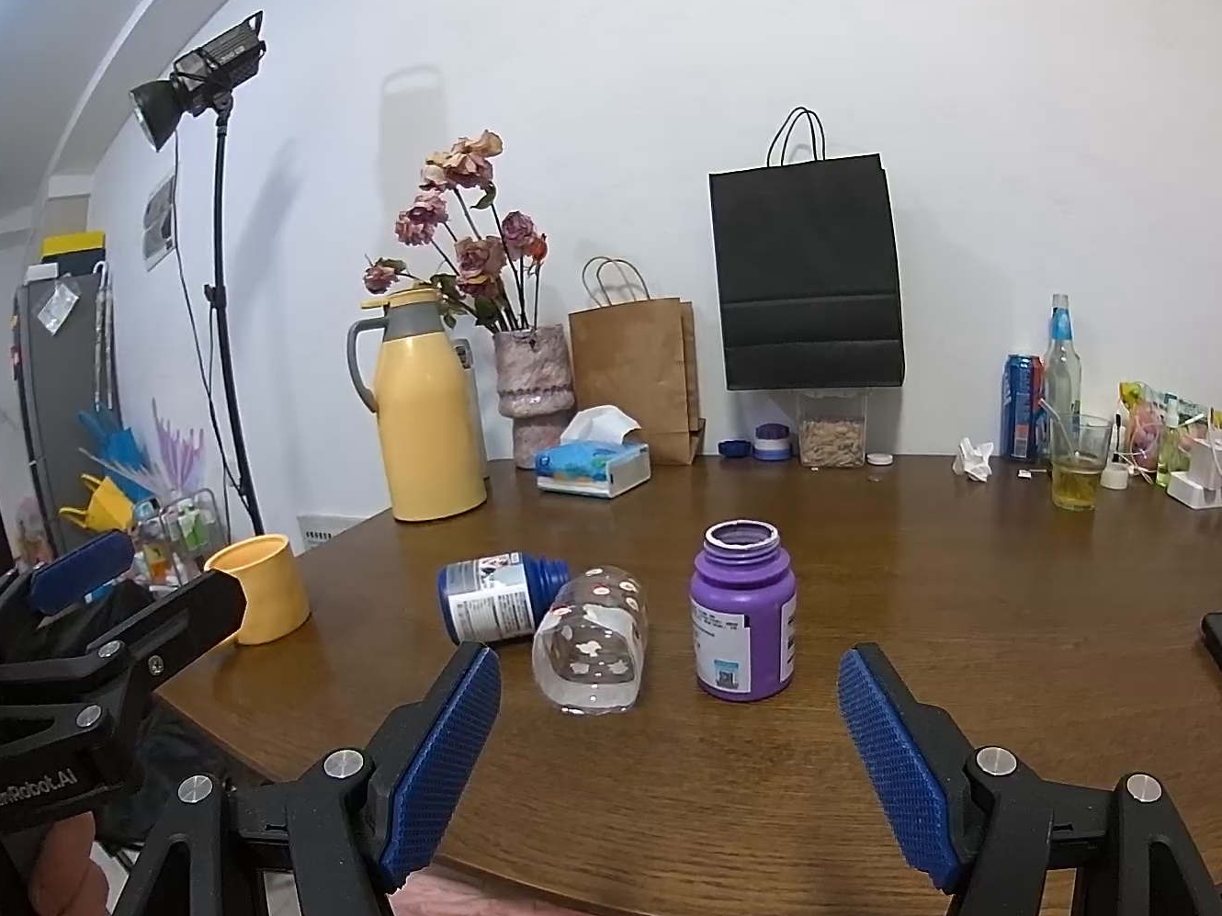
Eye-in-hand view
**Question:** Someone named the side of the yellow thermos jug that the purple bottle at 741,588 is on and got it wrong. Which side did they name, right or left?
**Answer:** Left.

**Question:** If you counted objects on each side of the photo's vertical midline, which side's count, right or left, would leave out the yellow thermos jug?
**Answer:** Right.

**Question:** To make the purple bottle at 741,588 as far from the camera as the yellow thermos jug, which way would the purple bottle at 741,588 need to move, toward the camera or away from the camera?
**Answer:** Away from the camera.

